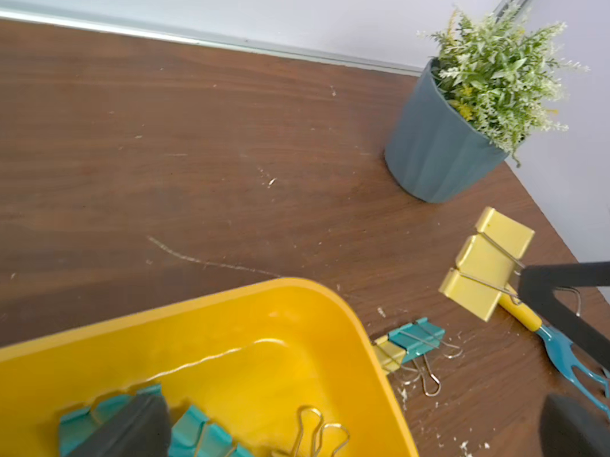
[request] Give the lateral move that would center the gripper on the plant pot at [437, 156]. Give it in mm.
[reply] Just about 96 millimetres right.
[request] What's the straight-line gap from fingertip to the yellow clip at [476, 280]? Give it in mm.
[reply] My estimate: 122 millimetres.
[request] How far must you still advance to be level with the plant pot at [437, 156]? Give it in mm.
[reply] 322 millimetres.
